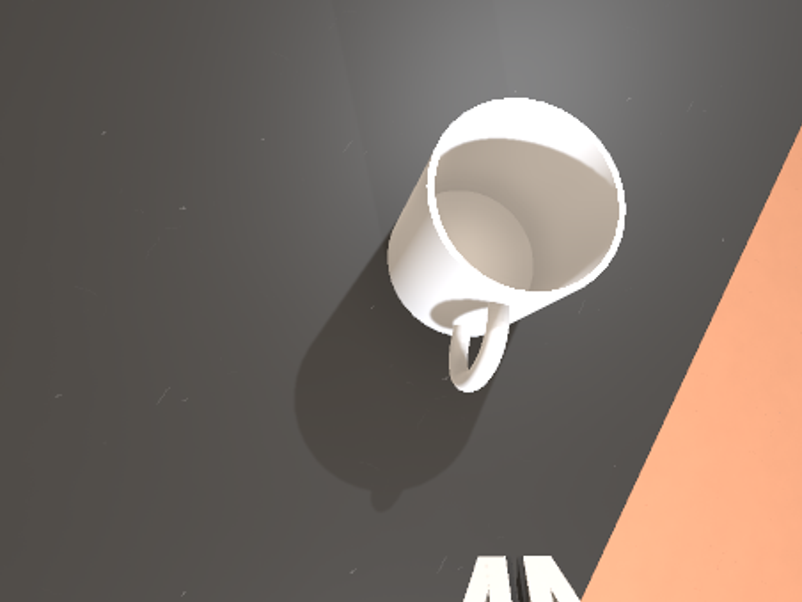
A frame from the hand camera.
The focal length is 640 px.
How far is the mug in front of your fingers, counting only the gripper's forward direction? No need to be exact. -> 29 cm
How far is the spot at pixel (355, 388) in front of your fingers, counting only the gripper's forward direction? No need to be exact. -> 23 cm
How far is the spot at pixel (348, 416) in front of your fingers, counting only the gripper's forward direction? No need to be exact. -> 22 cm
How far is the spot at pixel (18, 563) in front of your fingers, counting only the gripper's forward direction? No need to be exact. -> 15 cm
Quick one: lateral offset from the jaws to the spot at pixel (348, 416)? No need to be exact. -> 7 cm to the left
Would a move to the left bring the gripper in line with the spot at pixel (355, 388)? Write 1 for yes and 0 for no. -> 1
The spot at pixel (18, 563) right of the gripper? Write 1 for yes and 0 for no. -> 0
